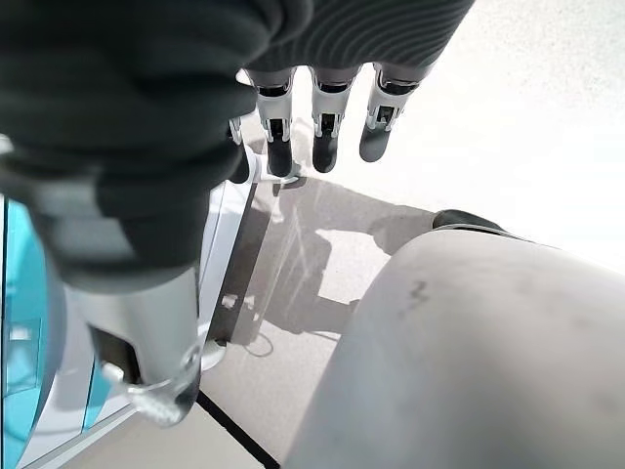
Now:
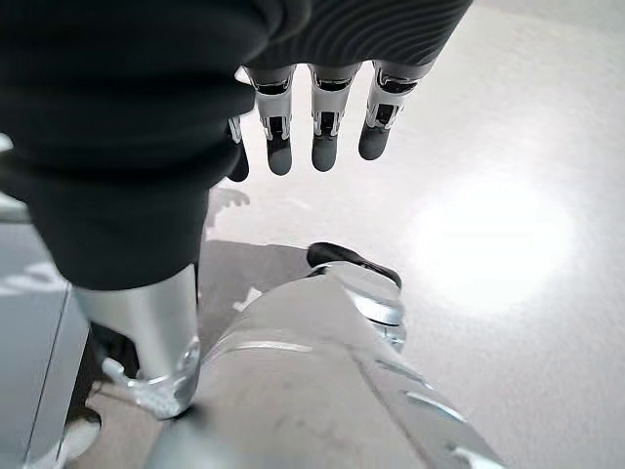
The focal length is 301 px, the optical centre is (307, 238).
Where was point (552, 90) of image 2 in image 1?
out of view
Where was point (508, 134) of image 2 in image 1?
out of view
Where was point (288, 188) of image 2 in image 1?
[415, 148]
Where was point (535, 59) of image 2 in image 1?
out of view
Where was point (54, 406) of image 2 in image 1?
[197, 325]
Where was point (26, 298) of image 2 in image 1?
hidden
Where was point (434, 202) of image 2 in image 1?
[608, 175]
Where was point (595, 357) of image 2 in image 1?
out of view
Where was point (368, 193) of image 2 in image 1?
[516, 159]
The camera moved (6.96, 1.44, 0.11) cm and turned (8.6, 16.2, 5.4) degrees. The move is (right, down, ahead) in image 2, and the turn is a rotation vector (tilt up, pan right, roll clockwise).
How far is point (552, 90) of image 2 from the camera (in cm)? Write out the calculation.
Same point in image 1: out of view, so can't triangulate
Estimated depth ≈ 59.8 cm
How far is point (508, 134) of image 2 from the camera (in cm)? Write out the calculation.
Same point in image 1: out of view, so can't triangulate
Estimated depth ≈ 61.1 cm
